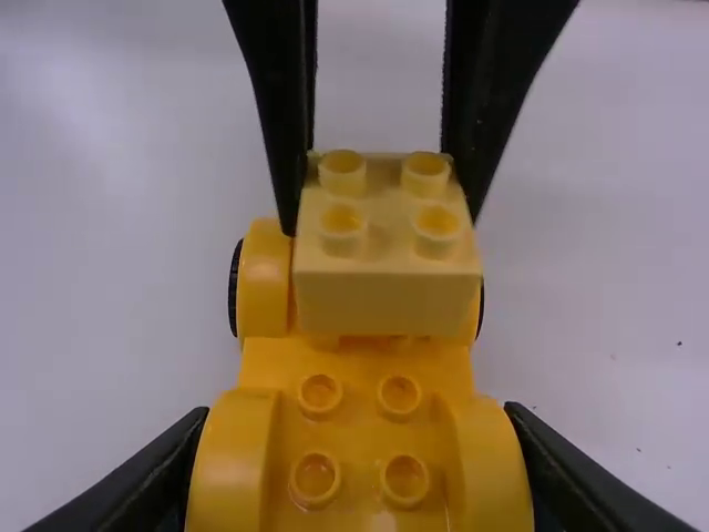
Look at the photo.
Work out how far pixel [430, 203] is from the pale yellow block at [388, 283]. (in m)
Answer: ~0.019 m
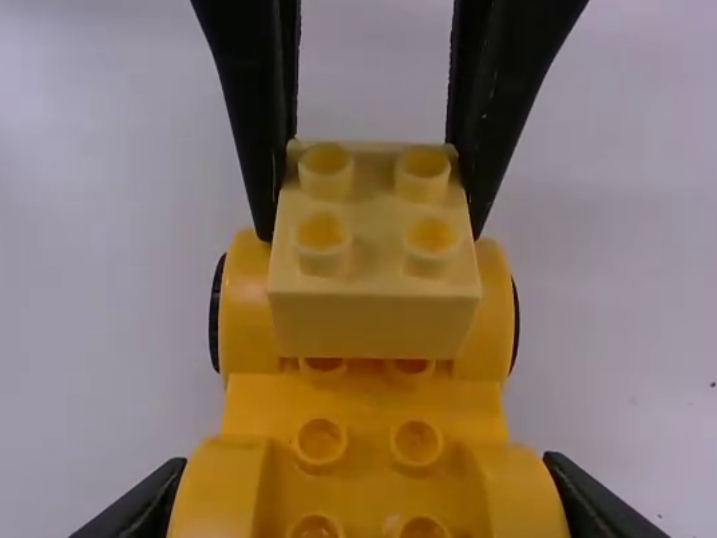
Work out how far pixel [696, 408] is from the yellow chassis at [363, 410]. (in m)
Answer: ~0.084 m
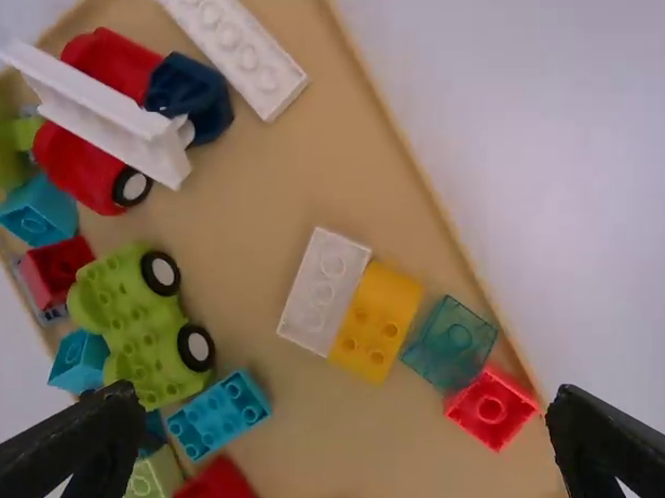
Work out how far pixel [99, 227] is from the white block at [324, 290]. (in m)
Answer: ~0.157 m
